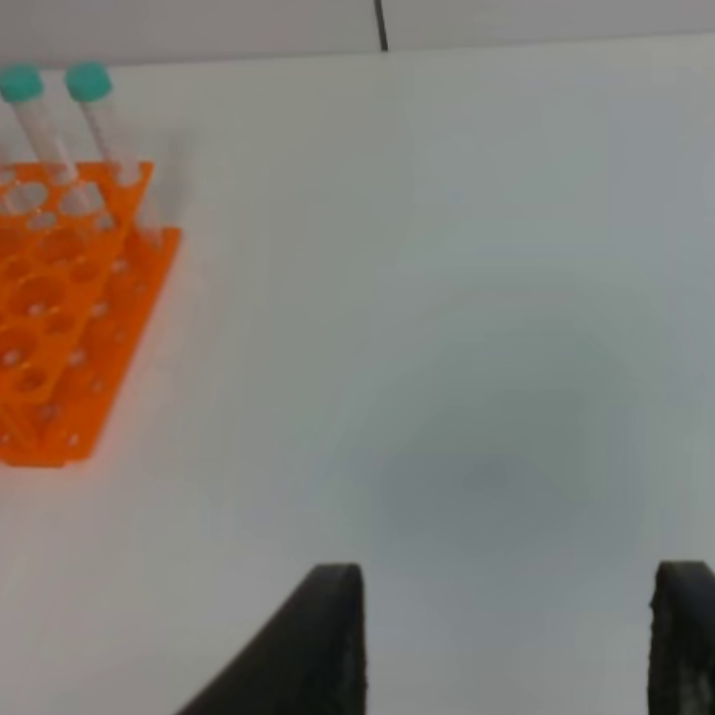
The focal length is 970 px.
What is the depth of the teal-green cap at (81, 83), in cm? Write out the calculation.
Real span: about 2.0 cm
Endpoints: (67, 88), (108, 75)
Apparent span = sqrt((108 - 67)^2 + (88 - 75)^2) = 43 px
Depth = focal length * real span / apparent span = 970 * 2.0 / 43 = 45.1 cm
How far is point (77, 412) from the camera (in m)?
0.471
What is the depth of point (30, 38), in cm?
66.9
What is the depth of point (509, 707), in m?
0.381
